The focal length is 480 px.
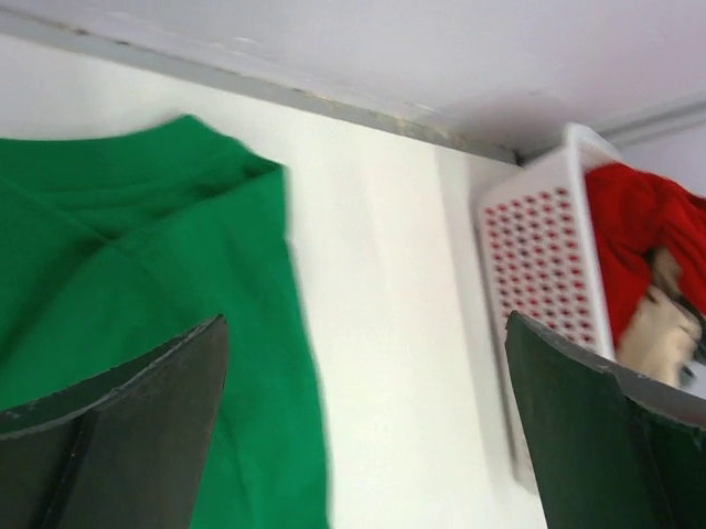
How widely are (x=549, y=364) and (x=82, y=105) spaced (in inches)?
7.30

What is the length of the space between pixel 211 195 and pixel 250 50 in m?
0.07

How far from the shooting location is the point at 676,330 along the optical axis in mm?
353

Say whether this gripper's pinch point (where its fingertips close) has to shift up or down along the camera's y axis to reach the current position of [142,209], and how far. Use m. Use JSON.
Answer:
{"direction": "up", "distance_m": 0.041}

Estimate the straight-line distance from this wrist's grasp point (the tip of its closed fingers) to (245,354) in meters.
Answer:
0.09

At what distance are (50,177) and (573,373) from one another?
7.00 inches

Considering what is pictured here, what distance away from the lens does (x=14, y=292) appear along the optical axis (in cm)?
15.9

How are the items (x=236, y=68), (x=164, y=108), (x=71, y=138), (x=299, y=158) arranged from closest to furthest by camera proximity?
(x=71, y=138)
(x=164, y=108)
(x=236, y=68)
(x=299, y=158)

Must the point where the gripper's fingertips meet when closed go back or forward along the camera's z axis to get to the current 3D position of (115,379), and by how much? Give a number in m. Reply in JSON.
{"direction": "back", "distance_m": 0.054}

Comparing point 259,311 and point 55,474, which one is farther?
point 259,311

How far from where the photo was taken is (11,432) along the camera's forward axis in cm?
6.5

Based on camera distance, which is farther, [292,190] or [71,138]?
[292,190]

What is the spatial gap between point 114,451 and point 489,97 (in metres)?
0.34

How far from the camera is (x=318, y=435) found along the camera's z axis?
0.24m

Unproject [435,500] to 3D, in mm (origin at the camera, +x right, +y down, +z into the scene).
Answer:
(56, 160, 319)

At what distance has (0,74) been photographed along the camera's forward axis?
0.17 meters

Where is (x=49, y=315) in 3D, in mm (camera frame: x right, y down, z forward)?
(-102, 17, 163)

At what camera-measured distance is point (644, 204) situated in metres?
0.40

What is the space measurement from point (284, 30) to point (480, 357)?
28.9 cm

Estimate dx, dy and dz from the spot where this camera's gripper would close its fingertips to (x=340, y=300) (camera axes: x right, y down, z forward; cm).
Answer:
(-1.2, 0.2, 12.7)

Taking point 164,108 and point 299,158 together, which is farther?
point 299,158

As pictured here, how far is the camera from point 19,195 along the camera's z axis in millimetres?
164

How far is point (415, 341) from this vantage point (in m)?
0.33

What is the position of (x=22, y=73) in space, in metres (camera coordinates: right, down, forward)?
(-0.115, -0.067, 0.170)

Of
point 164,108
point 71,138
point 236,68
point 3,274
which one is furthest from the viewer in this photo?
point 236,68

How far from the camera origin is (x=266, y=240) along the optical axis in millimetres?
229

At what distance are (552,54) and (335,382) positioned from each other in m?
0.25
